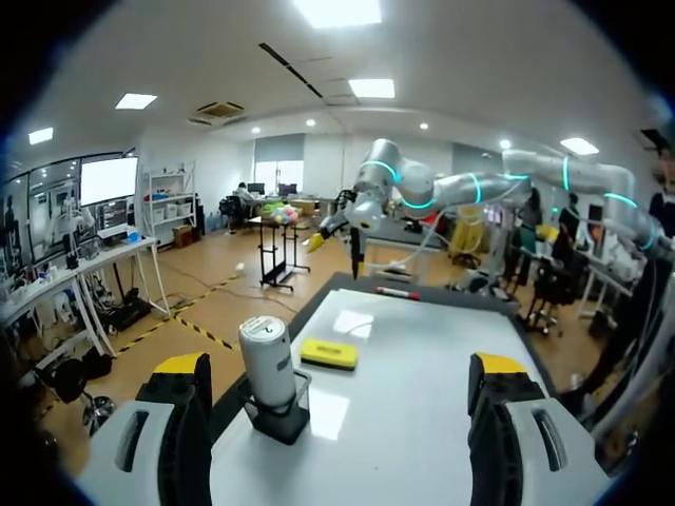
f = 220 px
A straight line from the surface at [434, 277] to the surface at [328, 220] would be 9.3 feet long.
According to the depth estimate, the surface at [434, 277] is 9.8 feet from the camera.
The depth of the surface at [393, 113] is 10.6 feet.
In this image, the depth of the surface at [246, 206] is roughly 15.9 feet.
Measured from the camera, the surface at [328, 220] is 1.7 feet away.
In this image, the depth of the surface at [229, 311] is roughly 6.0 feet.
